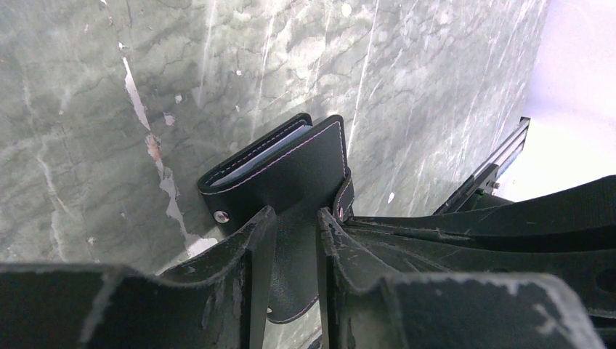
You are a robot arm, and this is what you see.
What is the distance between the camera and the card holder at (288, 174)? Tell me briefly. About 0.149 m.
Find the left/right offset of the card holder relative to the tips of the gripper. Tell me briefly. Close to 0.003 m to the left.
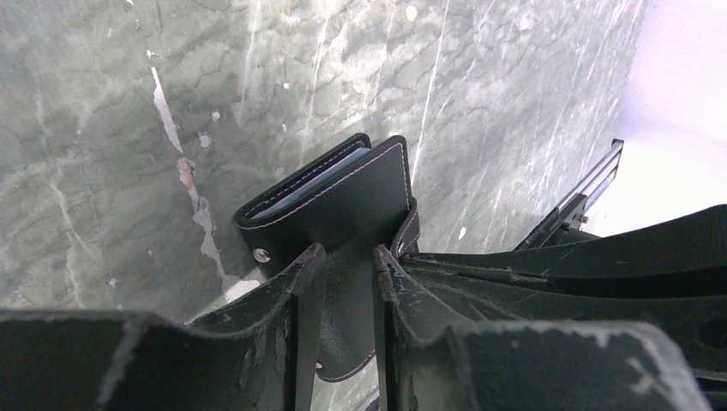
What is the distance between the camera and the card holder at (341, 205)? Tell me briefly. About 0.150 m.
